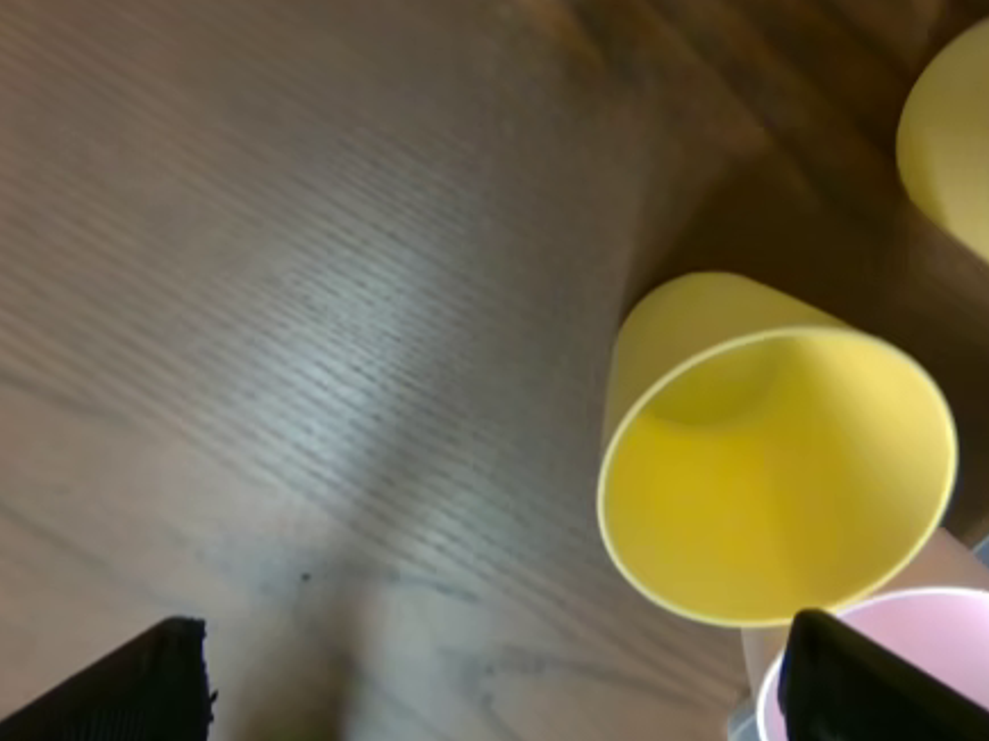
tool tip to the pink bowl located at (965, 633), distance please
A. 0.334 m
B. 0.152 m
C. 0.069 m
B
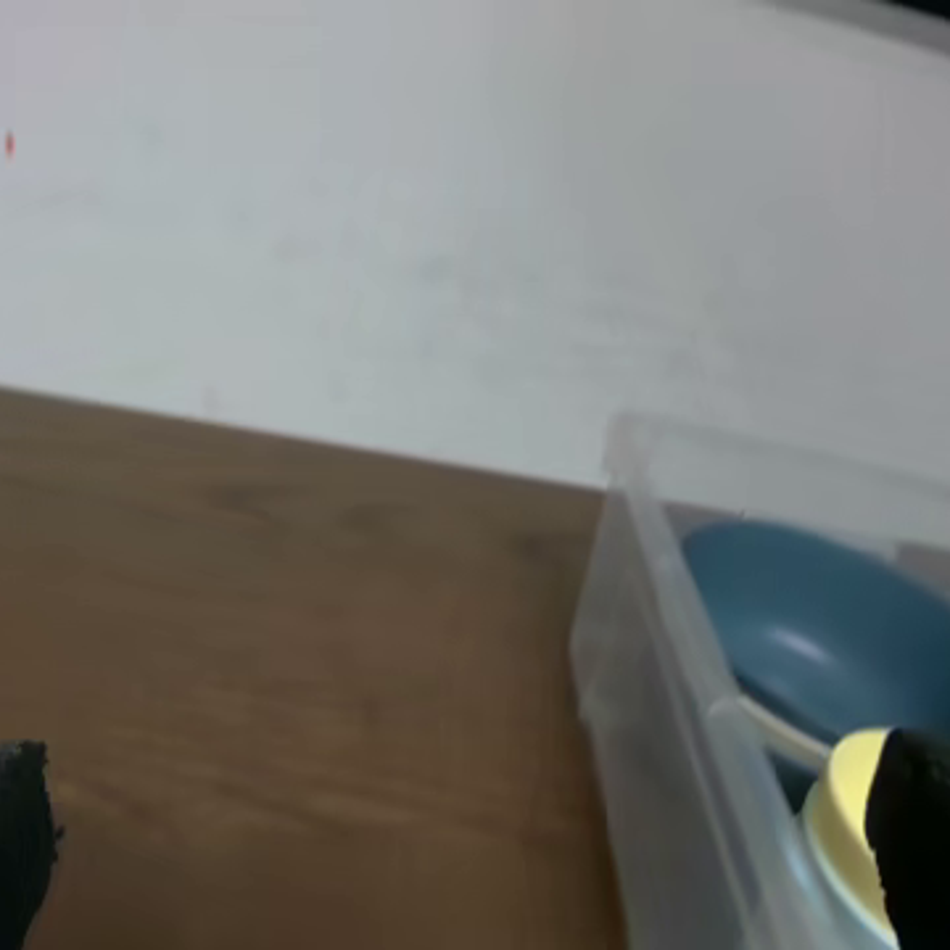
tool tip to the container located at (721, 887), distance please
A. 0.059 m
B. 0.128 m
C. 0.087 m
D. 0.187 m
D
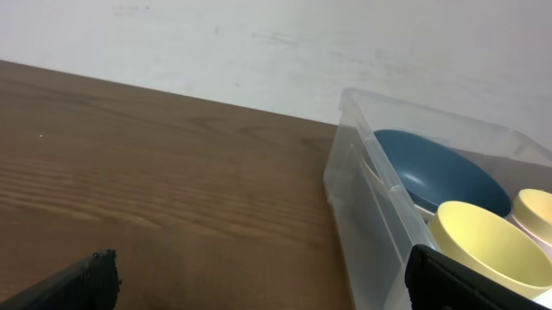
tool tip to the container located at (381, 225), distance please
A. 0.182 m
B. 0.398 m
A
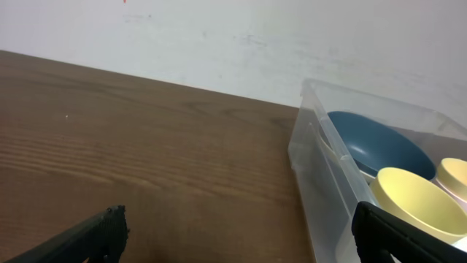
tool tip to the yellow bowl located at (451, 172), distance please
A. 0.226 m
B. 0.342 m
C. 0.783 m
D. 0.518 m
B
